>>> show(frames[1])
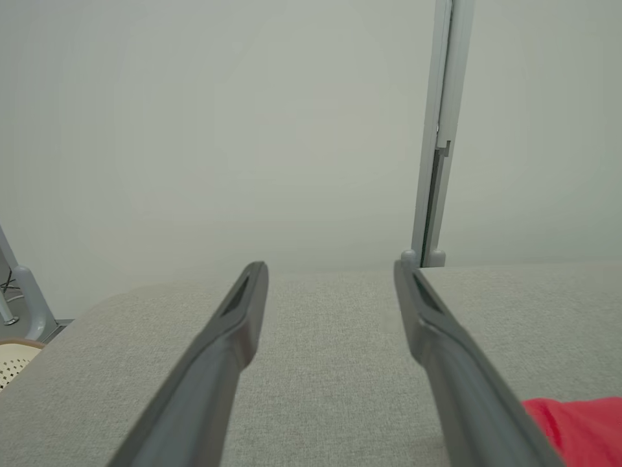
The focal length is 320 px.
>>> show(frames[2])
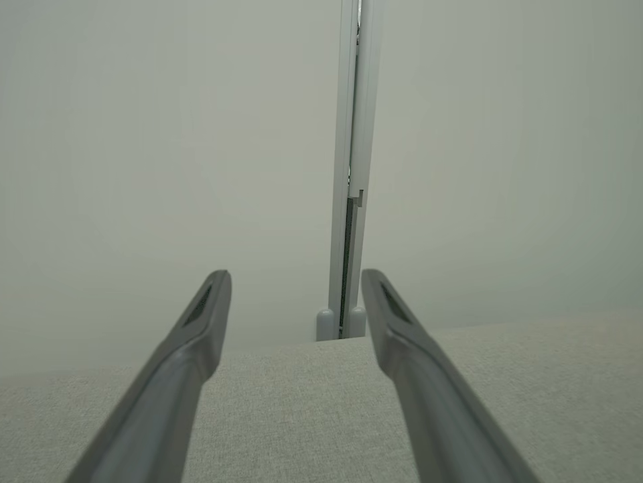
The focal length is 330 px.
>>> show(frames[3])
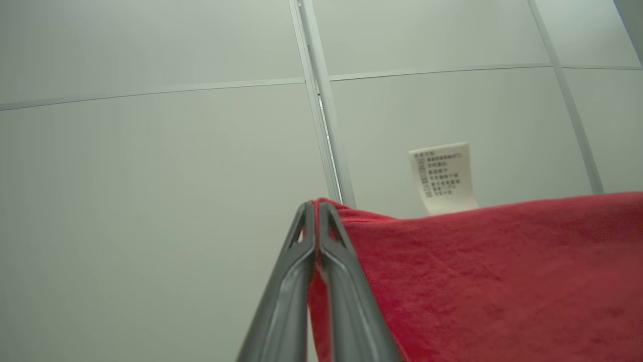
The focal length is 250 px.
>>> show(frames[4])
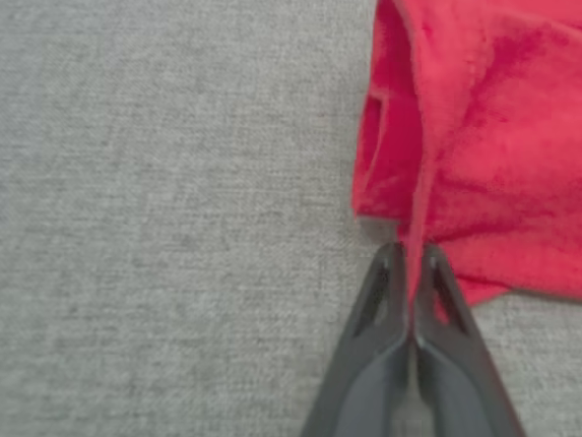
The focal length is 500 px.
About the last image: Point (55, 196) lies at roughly 0.124 m from the camera.
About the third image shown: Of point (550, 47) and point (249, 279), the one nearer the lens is point (249, 279).
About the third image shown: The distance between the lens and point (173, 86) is 0.679 m.
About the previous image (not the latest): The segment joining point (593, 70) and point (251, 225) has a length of 1.580 m.
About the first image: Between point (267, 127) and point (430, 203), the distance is 0.414 m.
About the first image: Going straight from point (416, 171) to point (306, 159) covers 0.248 m.
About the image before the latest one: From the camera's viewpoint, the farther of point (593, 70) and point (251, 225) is point (593, 70).
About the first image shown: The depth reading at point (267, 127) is 0.676 m.
